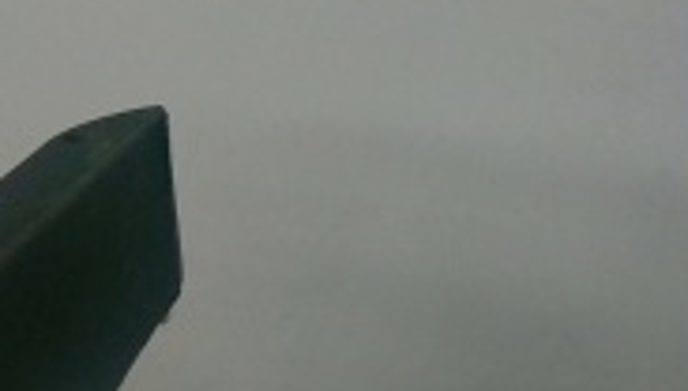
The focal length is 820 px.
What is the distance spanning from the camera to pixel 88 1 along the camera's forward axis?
210mm

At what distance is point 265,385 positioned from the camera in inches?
5.94

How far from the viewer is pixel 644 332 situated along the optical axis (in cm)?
14.2

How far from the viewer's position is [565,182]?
0.16m

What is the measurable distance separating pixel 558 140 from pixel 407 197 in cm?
3.3

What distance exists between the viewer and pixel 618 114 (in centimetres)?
16.4

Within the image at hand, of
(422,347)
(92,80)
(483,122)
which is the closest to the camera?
(422,347)

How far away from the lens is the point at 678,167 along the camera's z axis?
0.16 metres

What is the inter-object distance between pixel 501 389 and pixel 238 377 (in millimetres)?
46

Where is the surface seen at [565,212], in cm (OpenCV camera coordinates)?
(4.3, 0.3, 15.6)

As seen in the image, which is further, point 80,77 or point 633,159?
point 80,77

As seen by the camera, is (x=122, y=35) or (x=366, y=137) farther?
(x=122, y=35)

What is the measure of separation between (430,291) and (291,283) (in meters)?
0.03

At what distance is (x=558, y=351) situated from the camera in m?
0.14

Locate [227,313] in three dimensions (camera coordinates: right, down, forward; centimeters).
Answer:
(-2.1, 2.1, 15.9)

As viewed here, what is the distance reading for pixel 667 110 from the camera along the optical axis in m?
0.16

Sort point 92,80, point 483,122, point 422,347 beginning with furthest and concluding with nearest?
point 92,80 → point 483,122 → point 422,347

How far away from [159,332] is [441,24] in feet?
0.29

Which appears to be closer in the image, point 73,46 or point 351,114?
point 351,114

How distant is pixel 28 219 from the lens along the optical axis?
0.07m

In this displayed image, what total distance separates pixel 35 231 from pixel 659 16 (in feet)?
0.48

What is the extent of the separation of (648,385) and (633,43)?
2.98 inches

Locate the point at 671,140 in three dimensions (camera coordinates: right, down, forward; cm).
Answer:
(6.7, -1.1, 15.9)
